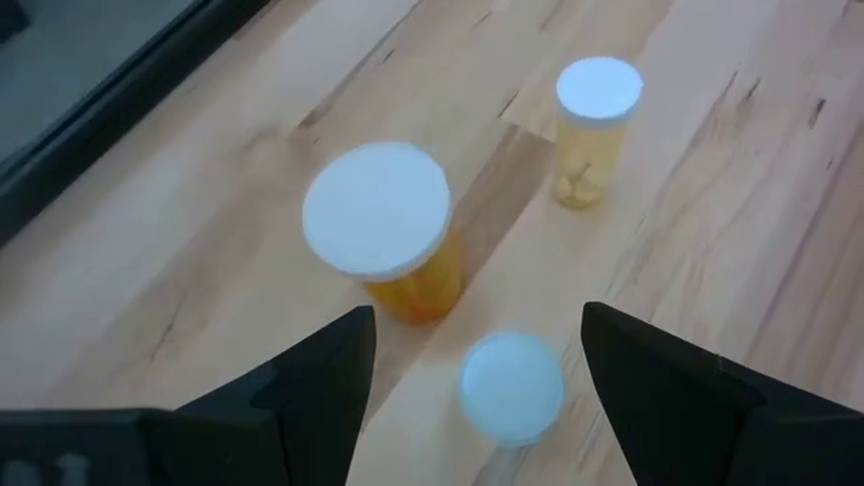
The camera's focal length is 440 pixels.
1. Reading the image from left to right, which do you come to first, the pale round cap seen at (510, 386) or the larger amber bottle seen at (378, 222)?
the larger amber bottle
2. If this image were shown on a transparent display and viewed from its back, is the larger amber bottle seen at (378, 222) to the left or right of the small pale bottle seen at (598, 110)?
right
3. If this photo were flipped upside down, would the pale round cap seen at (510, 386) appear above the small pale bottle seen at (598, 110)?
yes
